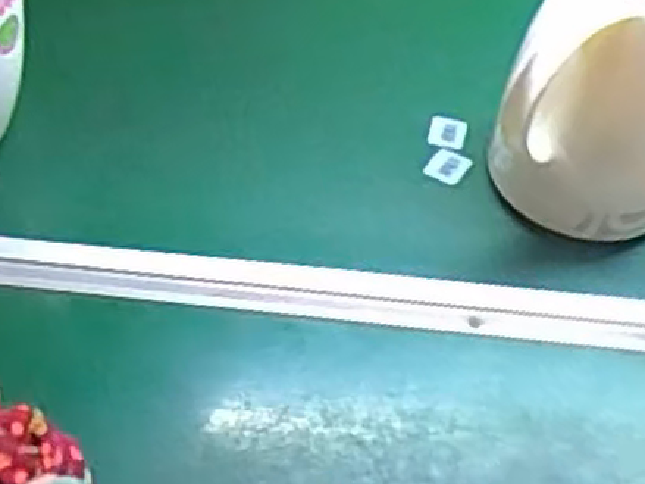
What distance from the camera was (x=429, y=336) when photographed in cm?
77.1

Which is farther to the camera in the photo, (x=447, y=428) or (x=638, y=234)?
(x=638, y=234)

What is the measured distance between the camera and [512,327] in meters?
0.783

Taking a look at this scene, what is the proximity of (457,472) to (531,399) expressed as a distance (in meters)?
0.077

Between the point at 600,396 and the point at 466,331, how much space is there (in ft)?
0.330

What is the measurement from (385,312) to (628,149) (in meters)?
0.208

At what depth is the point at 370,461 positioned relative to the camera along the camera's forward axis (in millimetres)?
706

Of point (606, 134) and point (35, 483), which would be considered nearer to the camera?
point (35, 483)

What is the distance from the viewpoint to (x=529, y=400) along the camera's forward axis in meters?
0.740

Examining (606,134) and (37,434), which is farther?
(606,134)

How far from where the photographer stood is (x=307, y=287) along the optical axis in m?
0.787

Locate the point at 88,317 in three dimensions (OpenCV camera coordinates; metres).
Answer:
(-0.163, 0.052, 0.755)

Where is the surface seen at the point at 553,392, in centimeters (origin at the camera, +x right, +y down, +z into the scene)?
(15.7, 10.2, 74.7)

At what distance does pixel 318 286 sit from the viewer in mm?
788

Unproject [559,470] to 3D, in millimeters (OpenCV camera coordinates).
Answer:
(153, 147, 713)

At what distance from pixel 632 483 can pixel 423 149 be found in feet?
1.011

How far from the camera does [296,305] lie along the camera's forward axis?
775mm

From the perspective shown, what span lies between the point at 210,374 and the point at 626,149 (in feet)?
1.092

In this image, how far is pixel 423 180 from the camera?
0.868 metres

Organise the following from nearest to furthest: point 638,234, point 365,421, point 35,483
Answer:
point 35,483 < point 365,421 < point 638,234

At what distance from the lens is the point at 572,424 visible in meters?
0.732

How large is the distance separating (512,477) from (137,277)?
29.2cm

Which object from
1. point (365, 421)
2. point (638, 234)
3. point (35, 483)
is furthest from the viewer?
point (638, 234)
